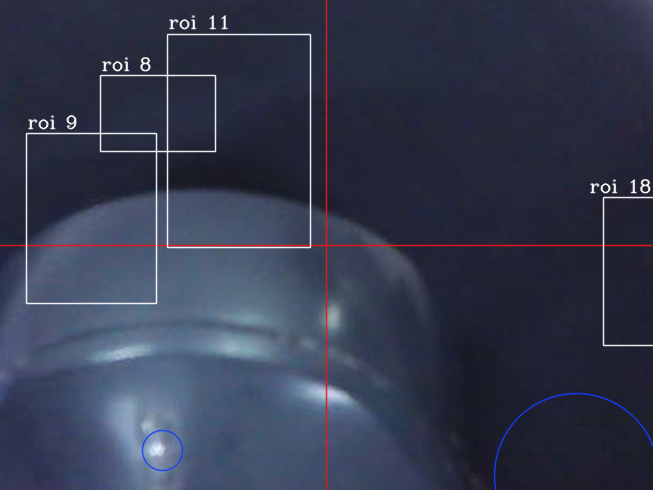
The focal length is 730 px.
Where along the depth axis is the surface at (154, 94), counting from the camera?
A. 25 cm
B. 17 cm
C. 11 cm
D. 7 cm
C. 11 cm
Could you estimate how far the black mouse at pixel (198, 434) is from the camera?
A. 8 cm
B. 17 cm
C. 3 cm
A. 8 cm
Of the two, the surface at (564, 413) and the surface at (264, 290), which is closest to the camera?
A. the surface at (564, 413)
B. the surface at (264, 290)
B. the surface at (264, 290)
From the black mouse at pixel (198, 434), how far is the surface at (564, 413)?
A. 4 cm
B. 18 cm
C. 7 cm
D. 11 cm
C. 7 cm
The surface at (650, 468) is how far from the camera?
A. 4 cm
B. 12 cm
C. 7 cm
B. 12 cm
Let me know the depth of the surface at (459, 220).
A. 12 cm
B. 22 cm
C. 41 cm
A. 12 cm
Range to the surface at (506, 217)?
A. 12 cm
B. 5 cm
A. 12 cm
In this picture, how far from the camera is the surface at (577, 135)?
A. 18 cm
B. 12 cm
B. 12 cm
